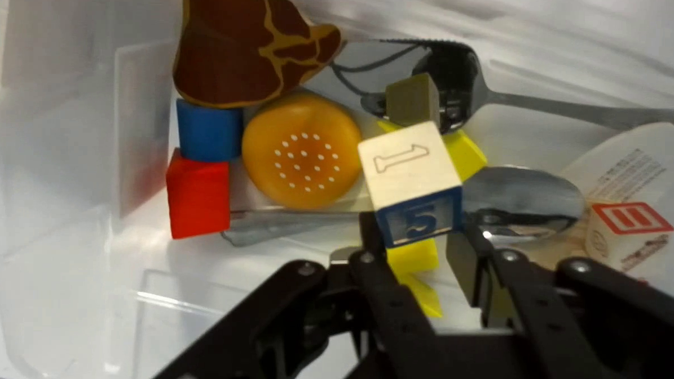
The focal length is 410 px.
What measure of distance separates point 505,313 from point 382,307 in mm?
34

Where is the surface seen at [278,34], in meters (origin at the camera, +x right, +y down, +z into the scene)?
(-0.029, -0.078, 0.208)

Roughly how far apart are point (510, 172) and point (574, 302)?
13.6cm

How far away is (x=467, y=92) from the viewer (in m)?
0.217

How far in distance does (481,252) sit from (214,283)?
0.730 feet

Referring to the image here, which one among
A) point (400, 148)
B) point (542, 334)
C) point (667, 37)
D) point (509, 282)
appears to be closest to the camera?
point (542, 334)

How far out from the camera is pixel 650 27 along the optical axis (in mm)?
210

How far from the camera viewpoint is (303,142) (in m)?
0.232

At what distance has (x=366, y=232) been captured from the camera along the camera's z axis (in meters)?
0.149

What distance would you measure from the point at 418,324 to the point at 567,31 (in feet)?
0.642

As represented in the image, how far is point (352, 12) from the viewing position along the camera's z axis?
8.54 inches

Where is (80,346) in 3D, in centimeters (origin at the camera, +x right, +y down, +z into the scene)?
(-20.7, 12.7, 33.8)

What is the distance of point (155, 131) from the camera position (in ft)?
0.835

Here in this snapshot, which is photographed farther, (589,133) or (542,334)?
(589,133)

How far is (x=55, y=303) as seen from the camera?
32.5cm

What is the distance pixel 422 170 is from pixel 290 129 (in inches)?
4.26

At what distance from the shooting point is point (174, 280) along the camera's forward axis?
0.303m

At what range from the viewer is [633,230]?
9.24 inches

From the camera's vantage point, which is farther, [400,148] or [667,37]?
[667,37]

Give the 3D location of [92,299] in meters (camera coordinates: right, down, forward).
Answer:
(-0.187, 0.084, 0.319)

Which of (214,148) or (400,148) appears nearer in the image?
(400,148)

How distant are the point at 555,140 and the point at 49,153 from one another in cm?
31.2

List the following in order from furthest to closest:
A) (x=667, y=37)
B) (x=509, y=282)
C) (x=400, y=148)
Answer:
1. (x=667, y=37)
2. (x=400, y=148)
3. (x=509, y=282)
